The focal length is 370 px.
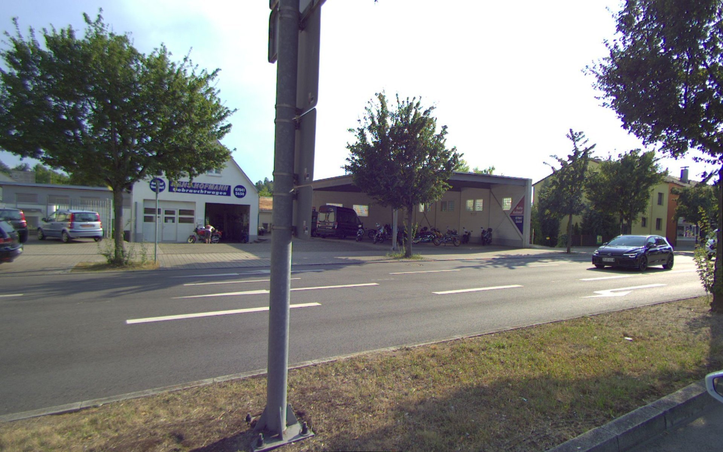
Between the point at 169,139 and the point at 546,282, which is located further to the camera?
the point at 169,139

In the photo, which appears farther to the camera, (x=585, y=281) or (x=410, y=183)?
(x=410, y=183)

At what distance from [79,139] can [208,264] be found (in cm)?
525

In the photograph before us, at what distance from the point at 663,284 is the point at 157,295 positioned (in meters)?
13.1

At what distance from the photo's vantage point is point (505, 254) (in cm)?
2067

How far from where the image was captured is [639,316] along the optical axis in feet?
19.5

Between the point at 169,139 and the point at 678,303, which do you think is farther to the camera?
the point at 169,139

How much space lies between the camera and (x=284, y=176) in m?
2.39

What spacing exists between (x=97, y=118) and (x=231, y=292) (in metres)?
7.76

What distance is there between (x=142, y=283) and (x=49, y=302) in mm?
2190

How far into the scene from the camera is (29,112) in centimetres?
1095

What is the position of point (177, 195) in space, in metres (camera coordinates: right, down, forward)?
(-12.63, -2.16, 25.04)

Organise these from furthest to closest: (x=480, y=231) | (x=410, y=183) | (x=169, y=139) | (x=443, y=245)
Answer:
1. (x=480, y=231)
2. (x=443, y=245)
3. (x=410, y=183)
4. (x=169, y=139)

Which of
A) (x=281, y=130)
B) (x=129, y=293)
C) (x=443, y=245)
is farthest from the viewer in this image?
(x=443, y=245)

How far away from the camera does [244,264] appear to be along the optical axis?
1334 cm

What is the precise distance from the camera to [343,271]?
40.4ft

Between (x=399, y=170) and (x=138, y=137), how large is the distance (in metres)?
12.2

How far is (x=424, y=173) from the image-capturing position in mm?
18134

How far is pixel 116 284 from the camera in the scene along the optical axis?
8851 mm

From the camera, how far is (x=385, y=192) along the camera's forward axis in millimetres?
17768

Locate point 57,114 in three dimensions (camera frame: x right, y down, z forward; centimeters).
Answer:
(-1041, -373, 1260)

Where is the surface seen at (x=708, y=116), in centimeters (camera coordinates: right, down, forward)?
(534, -166, 575)

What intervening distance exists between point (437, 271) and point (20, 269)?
1260 cm
